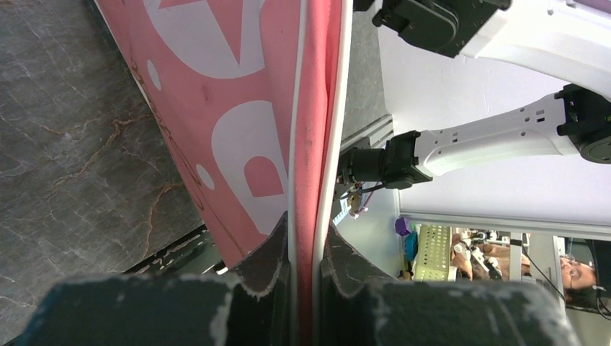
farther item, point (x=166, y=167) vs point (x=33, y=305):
point (x=166, y=167)
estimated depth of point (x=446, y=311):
3.1 cm
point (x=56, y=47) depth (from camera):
20.1 cm
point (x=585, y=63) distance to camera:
25.7 cm
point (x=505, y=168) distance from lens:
73.1 cm
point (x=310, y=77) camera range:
8.7 cm
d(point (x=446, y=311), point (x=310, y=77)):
7.1 cm
